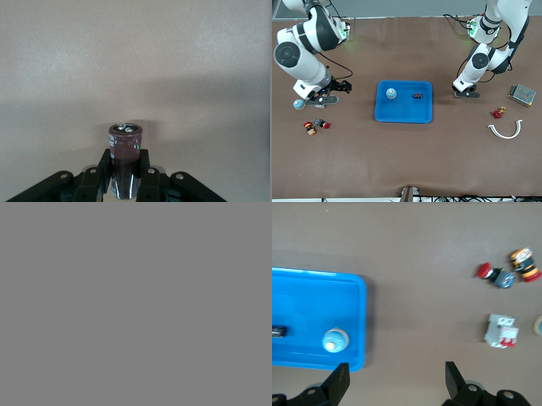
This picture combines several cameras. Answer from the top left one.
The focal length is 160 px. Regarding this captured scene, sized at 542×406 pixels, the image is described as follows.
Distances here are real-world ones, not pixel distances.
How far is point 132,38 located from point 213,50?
0.083 meters

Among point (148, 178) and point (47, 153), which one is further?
point (47, 153)

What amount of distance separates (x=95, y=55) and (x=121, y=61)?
2.8cm

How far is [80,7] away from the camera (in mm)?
161

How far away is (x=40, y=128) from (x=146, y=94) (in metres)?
0.126

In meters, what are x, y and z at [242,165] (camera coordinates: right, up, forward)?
(0.121, -0.073, 0.185)

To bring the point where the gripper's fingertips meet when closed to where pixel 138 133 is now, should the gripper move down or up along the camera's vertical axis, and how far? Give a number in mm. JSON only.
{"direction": "up", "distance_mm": 37}

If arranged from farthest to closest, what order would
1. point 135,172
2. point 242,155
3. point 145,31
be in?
1. point 242,155
2. point 145,31
3. point 135,172

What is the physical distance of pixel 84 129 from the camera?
182 millimetres

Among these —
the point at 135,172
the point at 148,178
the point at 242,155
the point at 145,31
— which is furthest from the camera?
the point at 242,155

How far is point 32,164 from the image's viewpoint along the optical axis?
190 mm

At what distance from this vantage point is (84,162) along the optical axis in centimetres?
18.8

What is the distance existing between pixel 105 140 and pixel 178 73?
0.352ft

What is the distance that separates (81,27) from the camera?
0.537ft

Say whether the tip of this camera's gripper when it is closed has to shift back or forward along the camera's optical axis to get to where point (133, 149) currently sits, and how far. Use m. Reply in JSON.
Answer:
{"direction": "back", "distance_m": 0.029}

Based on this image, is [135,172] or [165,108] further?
[165,108]

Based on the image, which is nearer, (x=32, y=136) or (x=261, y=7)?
(x=261, y=7)

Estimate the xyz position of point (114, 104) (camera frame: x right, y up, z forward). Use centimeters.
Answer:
(-2.3, -0.1, 17.6)

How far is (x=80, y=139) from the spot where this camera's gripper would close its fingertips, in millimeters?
60

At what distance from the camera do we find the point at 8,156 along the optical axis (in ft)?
0.620

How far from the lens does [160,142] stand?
18.2 centimetres

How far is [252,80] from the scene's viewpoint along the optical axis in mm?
169

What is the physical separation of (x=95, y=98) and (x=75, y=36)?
0.217ft

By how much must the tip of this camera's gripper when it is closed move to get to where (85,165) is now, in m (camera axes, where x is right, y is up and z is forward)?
(-0.048, -0.011, 0.025)

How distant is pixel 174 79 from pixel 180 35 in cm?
4.4

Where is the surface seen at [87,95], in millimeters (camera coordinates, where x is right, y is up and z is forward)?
(-52, 8, 175)

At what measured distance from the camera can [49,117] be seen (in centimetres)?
18.0
